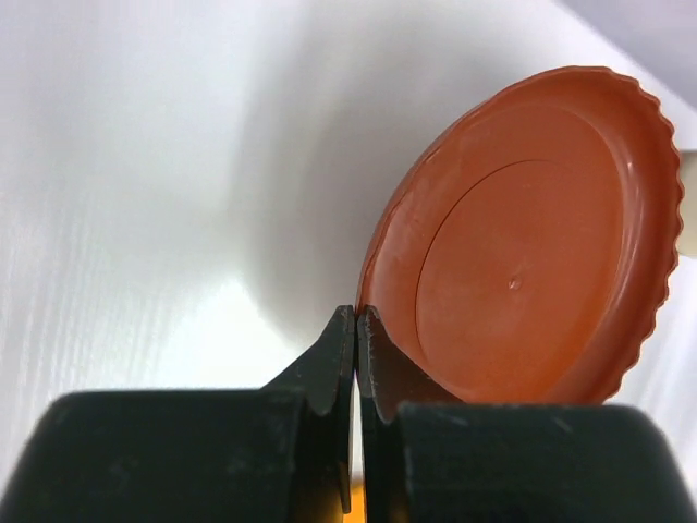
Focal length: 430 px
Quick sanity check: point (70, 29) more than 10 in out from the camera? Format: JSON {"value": false}
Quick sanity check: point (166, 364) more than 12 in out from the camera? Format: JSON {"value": false}
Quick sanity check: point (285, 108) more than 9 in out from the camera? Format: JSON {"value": false}
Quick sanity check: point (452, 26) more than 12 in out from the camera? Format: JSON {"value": false}
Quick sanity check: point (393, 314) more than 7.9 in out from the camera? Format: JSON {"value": false}
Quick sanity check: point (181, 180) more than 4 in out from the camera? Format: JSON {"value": true}
